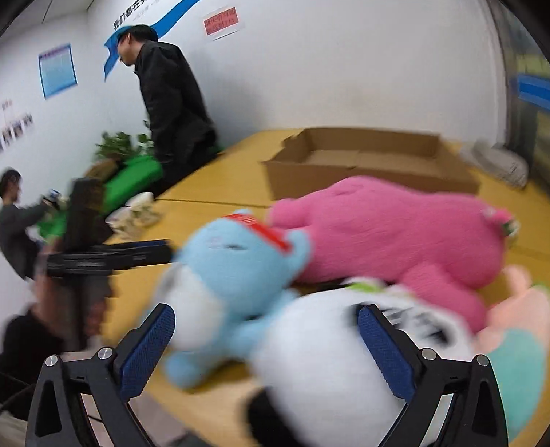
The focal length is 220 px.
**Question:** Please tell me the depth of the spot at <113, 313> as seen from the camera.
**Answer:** 30.1 cm

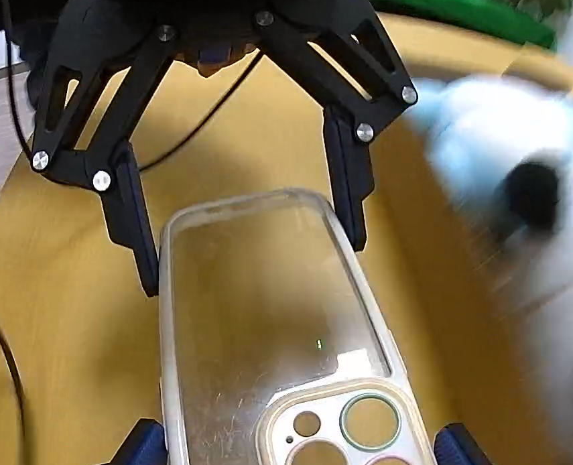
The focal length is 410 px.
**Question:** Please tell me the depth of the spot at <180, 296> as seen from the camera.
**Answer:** 14.5 cm

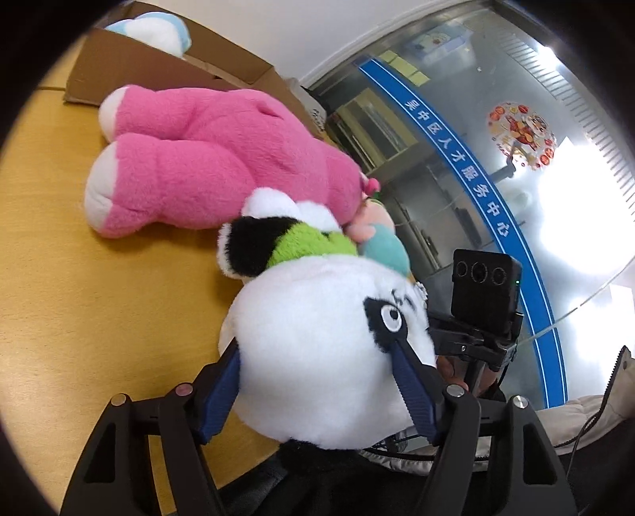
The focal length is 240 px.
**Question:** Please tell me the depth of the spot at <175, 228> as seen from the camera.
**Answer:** 18.1 cm

